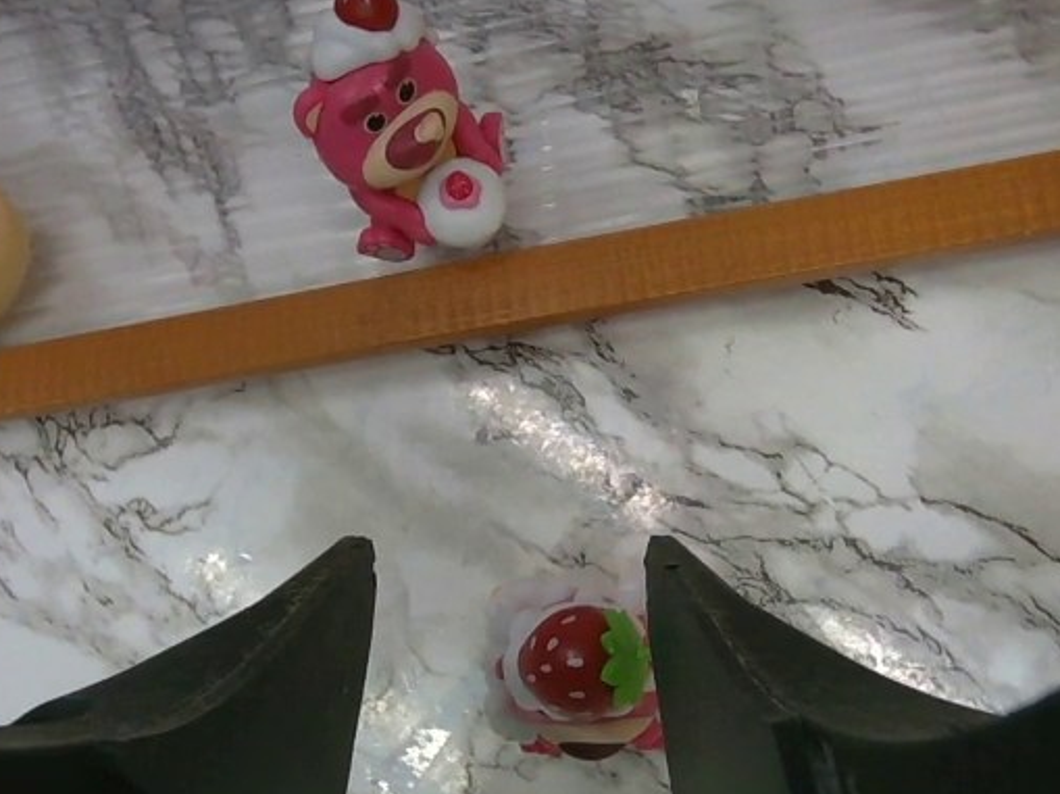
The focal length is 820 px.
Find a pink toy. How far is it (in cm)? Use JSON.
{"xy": [384, 117], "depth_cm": 18.0}
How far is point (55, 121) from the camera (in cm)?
27.8
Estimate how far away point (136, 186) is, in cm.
26.7
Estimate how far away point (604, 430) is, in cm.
22.7
